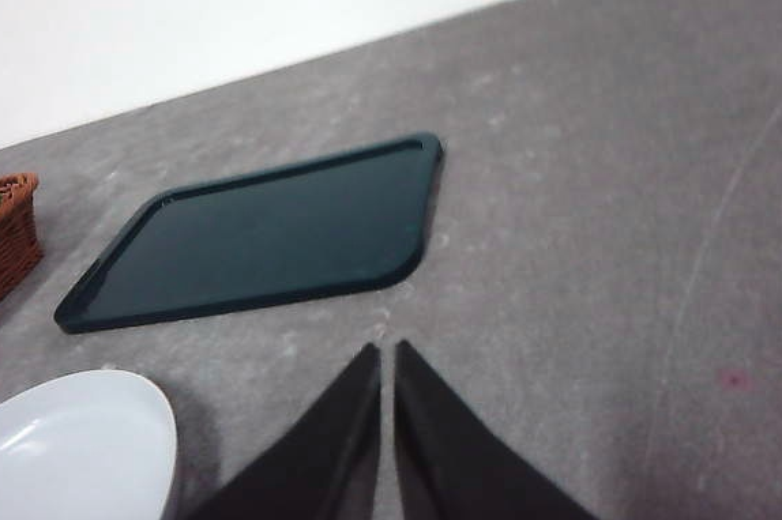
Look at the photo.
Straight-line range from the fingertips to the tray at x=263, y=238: 31.0 centimeters.
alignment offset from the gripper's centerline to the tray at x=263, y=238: 8.3 centimeters left / 9.6 centimeters down.
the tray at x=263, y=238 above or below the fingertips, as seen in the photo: Above.
